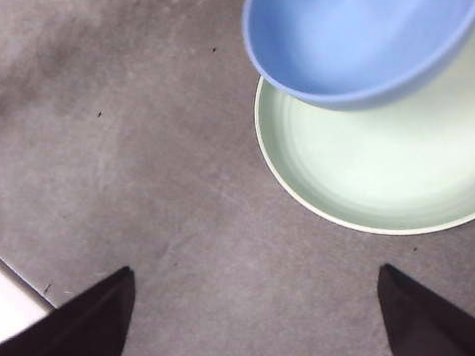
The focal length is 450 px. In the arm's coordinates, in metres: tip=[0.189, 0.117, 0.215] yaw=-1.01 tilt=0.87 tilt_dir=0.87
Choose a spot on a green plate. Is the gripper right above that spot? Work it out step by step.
Green plate: pixel (421, 163)
Going straight down, the gripper lands at: (358, 341)
Error right in the image ≈ 0.054 m
Error up in the image ≈ 0.114 m
Image right, in the arm's axes = (cos(yaw), sin(yaw)) = (cos(-1.01), sin(-1.01)) = (0.532, -0.847)
Image up, in the arm's axes = (-sin(yaw), cos(yaw)) = (0.847, 0.532)
Move = error right × image right + error up × image up = 0.054 × (0.532, -0.847) + 0.114 × (0.847, 0.532) = (0.125, 0.015) m
New position = tip + move = (0.189, 0.117) + (0.125, 0.015) = (0.314, 0.132) m
Distance to move = √(0.125² + 0.015²) = 0.126 m
Lined up (within 0.02 m)? 0.126 ≥ 0.02, so no
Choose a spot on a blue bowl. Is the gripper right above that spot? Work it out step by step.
Blue bowl: pixel (353, 22)
Going straight down, the gripper lands at: (358, 341)
Error right in the image ≈ 0.026 m
Error up in the image ≈ 0.173 m
Image right, in the arm's axes = (cos(yaw), sin(yaw)) = (cos(-1.01), sin(-1.01)) = (0.532, -0.847)
Image up, in the arm's axes = (-sin(yaw), cos(yaw)) = (0.847, 0.532)
Move = error right × image right + error up × image up = 0.026 × (0.532, -0.847) + 0.173 × (0.847, 0.532) = (0.160, 0.070) m
New position = tip + move = (0.189, 0.117) + (0.160, 0.070) = (0.349, 0.187) m
Distance to move = √(0.160² + 0.070²) = 0.175 m
Lined up (within 0.02 m)? 0.175 ≥ 0.02, so no
